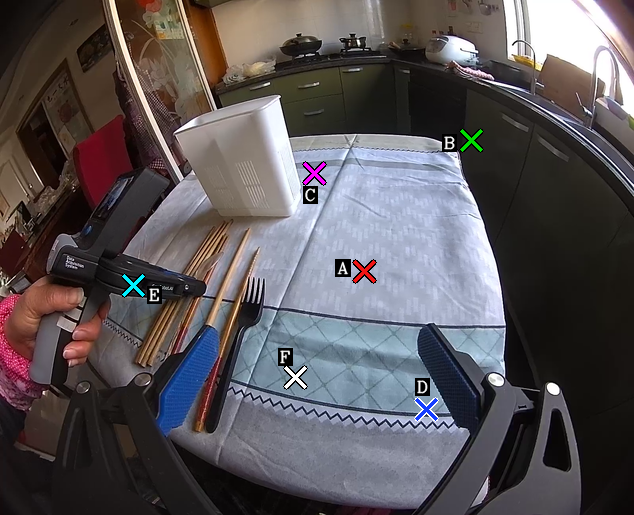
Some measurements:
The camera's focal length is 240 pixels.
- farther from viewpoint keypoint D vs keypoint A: Keypoint A.
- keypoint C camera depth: 404 millimetres.
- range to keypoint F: 200 millimetres.
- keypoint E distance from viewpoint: 149 millimetres.
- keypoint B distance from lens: 814 millimetres.
